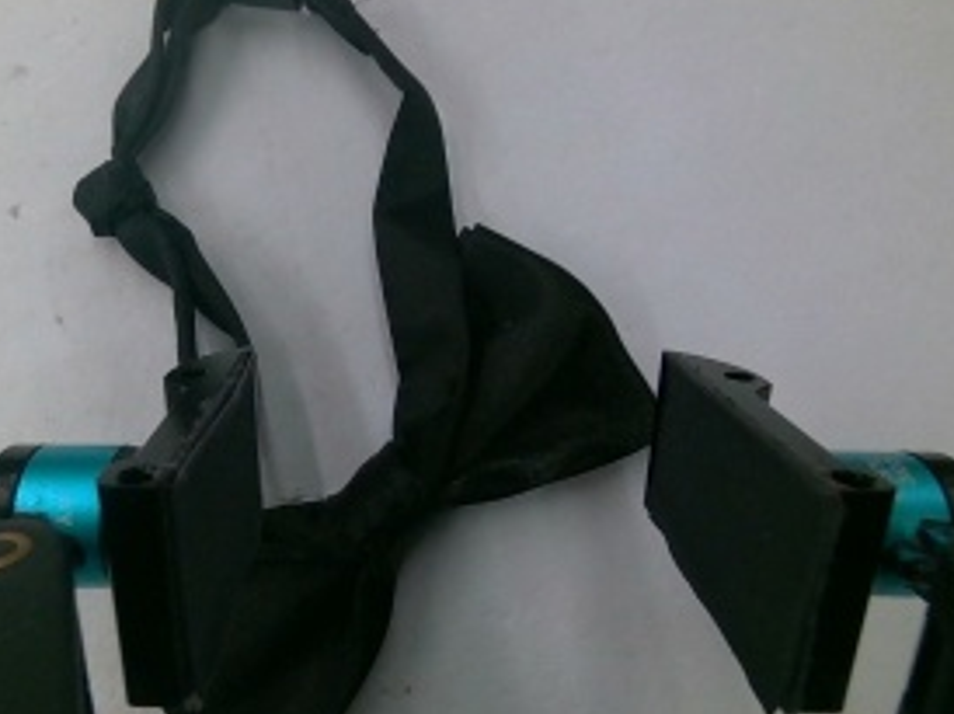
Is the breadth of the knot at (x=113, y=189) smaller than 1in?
Yes.
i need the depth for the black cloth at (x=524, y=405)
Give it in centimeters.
12cm.
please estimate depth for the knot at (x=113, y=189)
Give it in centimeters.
14cm.
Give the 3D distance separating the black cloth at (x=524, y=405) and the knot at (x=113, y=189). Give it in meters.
0.09m.
